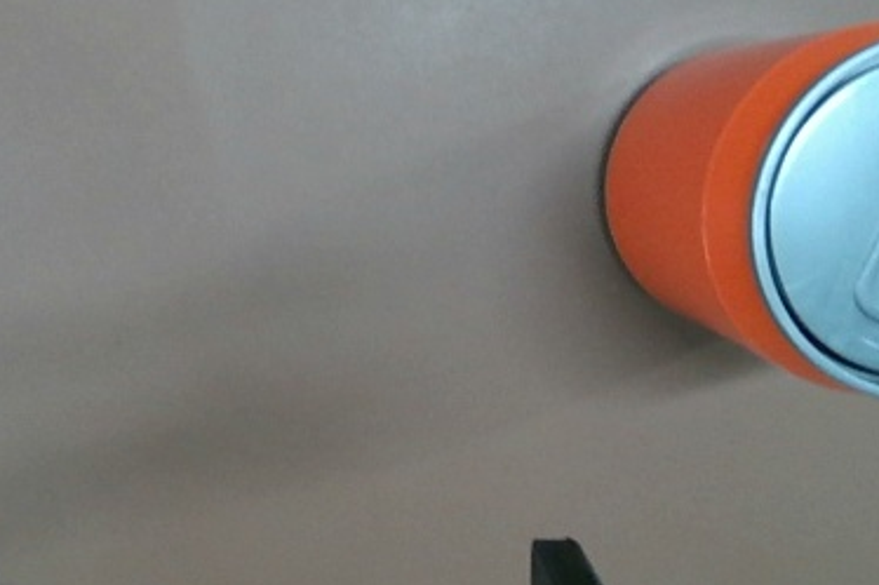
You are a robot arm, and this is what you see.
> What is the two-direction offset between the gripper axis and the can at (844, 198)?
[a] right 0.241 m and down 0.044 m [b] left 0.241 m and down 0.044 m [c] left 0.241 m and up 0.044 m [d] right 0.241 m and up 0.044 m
d
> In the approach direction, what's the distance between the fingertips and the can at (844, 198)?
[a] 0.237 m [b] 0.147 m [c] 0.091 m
a
